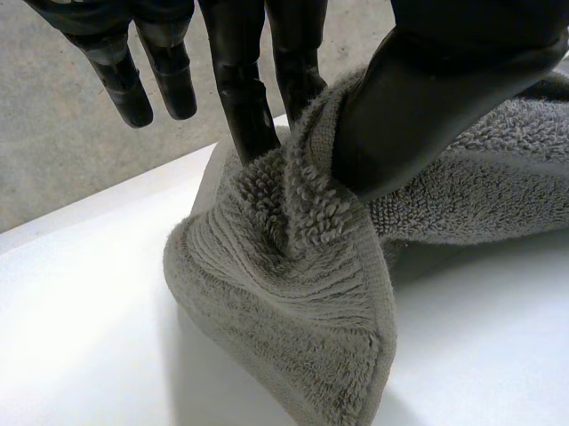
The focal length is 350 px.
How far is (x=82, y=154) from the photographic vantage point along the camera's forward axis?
595 millimetres

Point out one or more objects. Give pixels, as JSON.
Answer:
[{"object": "towel", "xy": [285, 301]}]

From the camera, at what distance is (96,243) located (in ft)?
1.43

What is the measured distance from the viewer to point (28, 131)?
1.817ft

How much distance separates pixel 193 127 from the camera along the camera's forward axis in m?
0.65

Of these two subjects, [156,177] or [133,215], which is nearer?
[133,215]

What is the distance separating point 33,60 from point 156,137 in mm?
206

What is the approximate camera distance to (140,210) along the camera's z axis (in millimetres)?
487

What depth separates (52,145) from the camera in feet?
1.88

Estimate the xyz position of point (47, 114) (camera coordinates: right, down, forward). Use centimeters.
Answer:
(-38.2, -16.4, 55.6)

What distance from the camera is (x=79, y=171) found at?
602mm

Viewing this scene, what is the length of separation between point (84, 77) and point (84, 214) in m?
0.22

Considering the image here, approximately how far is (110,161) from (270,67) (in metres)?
0.34

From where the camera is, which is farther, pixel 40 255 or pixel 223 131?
pixel 223 131

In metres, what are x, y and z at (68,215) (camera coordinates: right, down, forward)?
(-0.352, -0.001, 0.563)

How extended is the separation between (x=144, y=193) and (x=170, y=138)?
0.458 ft

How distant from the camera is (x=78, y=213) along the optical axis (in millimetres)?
558
